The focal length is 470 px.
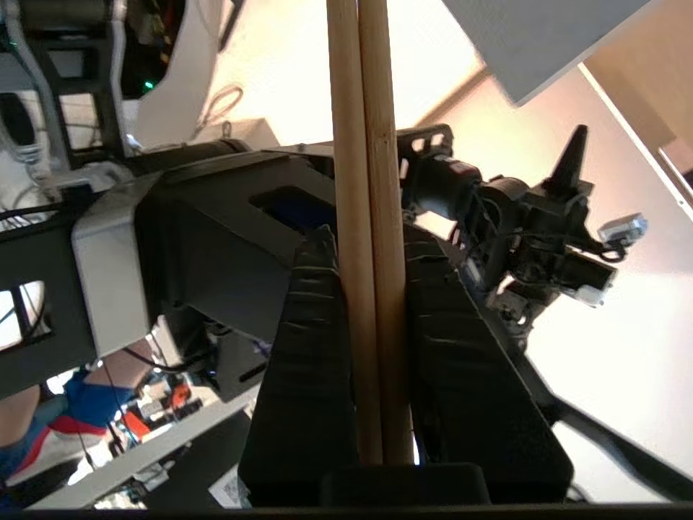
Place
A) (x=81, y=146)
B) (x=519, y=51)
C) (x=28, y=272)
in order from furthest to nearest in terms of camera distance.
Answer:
1. (x=81, y=146)
2. (x=28, y=272)
3. (x=519, y=51)

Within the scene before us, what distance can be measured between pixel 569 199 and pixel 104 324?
52.8 cm

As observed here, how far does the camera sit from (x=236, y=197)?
43.6cm

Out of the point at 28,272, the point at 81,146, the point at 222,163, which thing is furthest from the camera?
the point at 81,146

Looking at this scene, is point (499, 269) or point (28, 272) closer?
point (28, 272)

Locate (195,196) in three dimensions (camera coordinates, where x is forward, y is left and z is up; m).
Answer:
(0.428, 0.141, 0.059)

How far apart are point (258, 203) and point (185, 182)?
0.243 ft

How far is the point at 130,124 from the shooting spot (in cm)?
89.8

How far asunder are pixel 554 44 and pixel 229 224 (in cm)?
27.5

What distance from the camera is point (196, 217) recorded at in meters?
0.411

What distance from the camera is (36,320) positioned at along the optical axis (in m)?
0.386

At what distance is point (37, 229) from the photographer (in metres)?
0.350

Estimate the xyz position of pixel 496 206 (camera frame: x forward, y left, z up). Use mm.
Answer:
(610, -190, 68)

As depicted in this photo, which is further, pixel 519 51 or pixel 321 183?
pixel 321 183

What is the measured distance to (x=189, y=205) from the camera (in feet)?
1.361

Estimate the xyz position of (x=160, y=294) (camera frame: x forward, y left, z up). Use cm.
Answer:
(45.4, 18.4, -3.4)

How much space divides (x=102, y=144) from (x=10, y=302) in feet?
1.695

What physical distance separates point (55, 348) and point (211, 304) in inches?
5.48

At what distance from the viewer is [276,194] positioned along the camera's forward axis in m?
0.463

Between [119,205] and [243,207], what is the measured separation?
0.351ft

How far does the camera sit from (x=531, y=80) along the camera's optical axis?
21.8cm

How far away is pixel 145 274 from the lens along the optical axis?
428 mm
